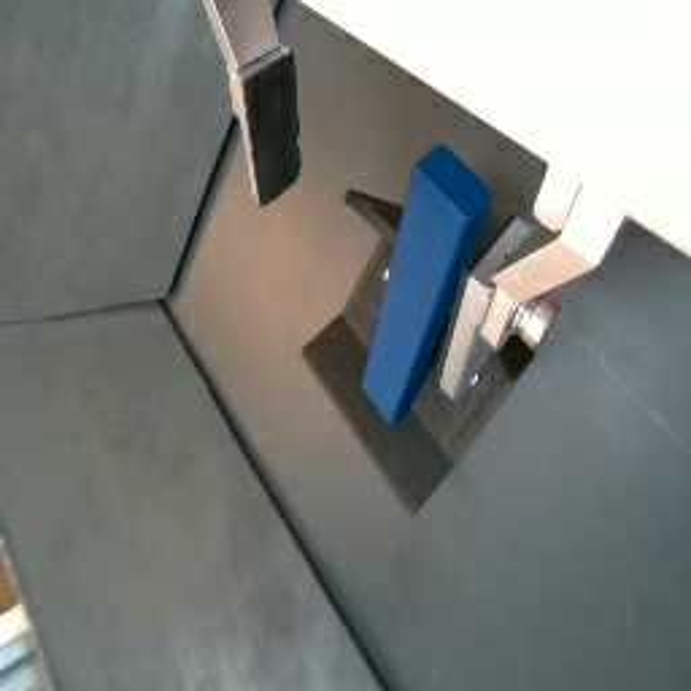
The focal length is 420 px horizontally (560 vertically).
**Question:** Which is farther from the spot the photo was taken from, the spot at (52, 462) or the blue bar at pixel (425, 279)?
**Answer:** The spot at (52, 462)

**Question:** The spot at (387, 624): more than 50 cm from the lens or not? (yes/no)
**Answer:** No

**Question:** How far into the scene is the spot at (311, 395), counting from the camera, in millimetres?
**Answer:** 361 mm

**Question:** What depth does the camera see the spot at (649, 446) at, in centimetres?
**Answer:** 23.5 cm

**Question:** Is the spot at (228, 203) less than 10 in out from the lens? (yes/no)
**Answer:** No

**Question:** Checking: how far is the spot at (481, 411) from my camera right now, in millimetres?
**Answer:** 277 mm

